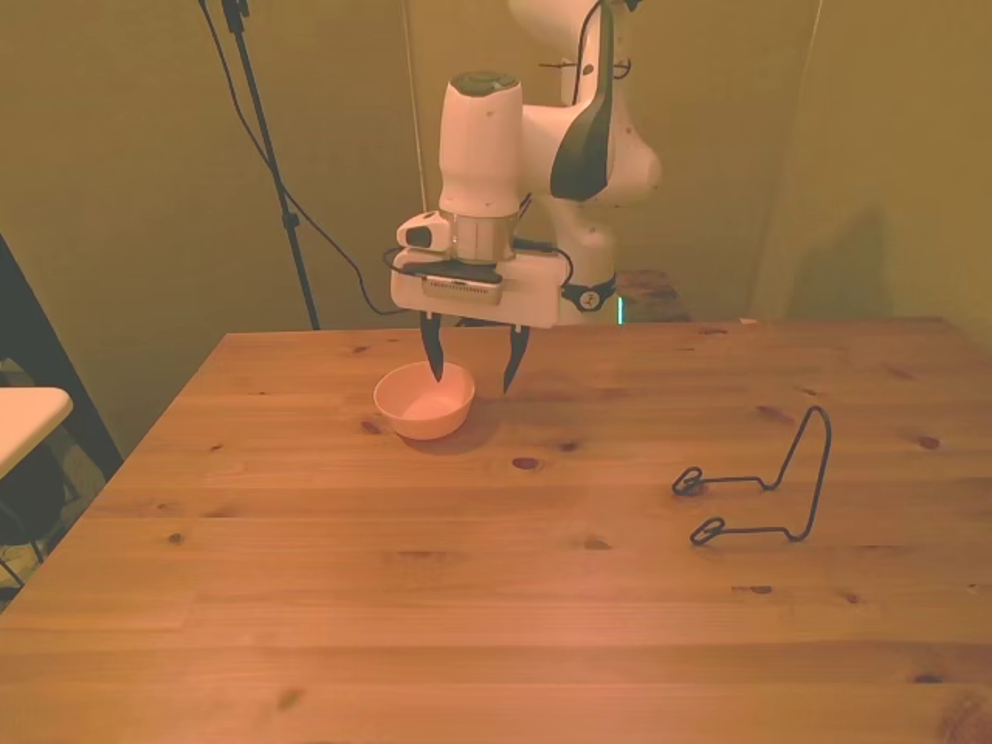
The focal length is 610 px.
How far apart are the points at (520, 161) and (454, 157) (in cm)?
6.8
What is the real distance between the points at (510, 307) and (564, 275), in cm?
7.1
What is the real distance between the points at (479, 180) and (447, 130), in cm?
5.7
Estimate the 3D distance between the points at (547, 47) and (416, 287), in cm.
35.6
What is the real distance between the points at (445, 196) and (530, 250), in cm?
10.8
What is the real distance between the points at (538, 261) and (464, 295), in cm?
9.5
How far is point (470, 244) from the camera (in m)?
0.64
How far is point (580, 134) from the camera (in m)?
0.65
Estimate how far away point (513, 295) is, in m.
0.69
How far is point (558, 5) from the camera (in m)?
0.72
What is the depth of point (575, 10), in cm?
71.1
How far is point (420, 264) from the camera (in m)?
0.70
